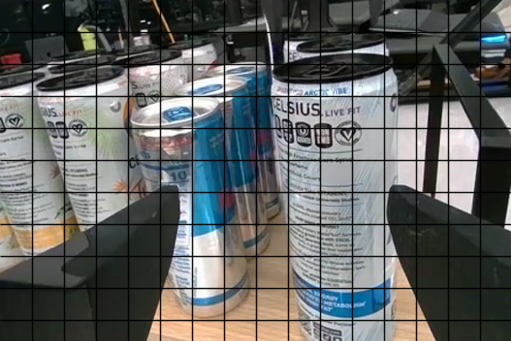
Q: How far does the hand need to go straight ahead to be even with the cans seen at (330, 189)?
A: 5.3cm
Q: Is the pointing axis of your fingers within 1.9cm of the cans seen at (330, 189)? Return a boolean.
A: false
